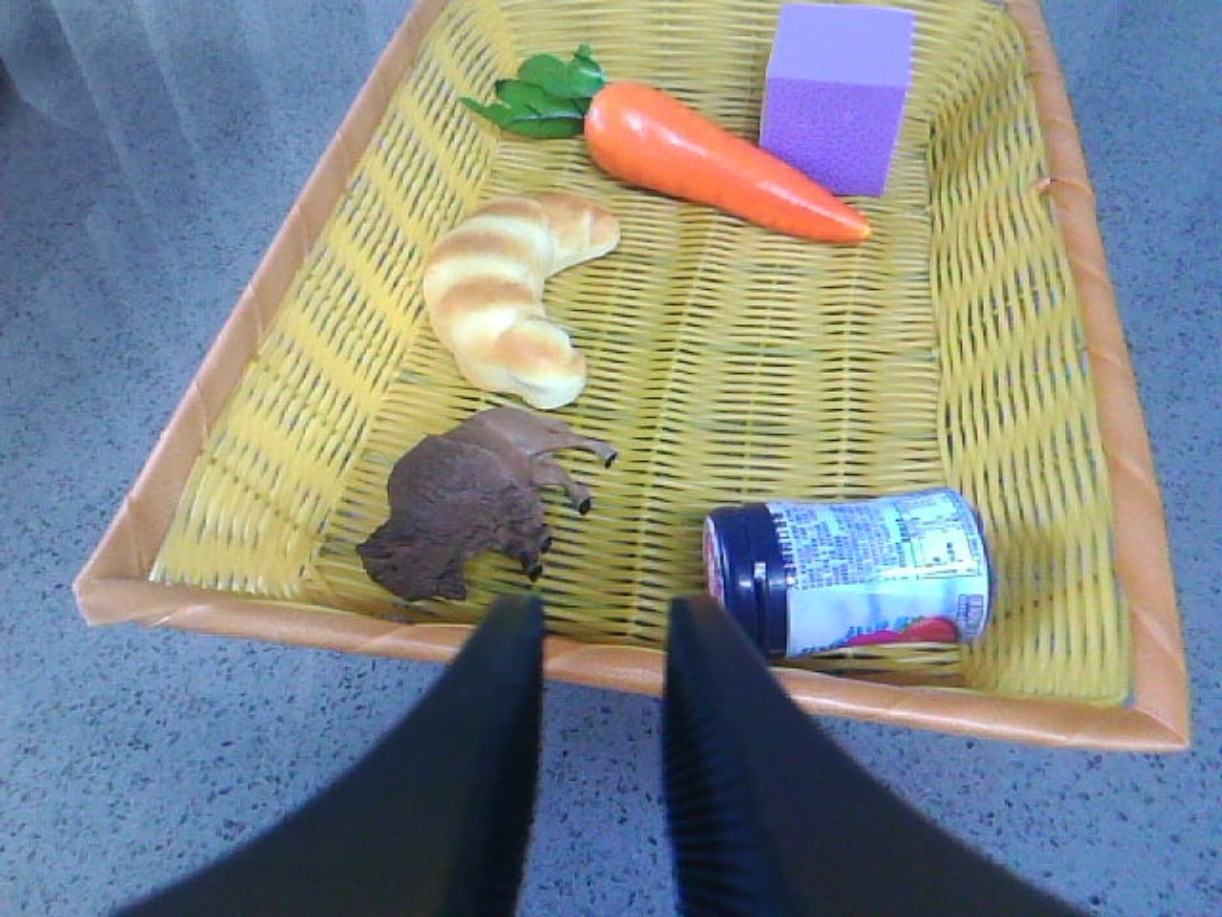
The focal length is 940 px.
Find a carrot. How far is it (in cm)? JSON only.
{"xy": [646, 138], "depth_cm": 42.9}
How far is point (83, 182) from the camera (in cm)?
46.1
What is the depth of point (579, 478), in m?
0.350
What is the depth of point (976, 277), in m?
0.387
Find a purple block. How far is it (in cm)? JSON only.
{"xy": [842, 58], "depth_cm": 41.1}
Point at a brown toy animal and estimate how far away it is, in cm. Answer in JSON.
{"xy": [464, 488], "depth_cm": 31.1}
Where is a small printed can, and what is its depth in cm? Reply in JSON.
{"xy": [816, 577], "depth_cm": 27.4}
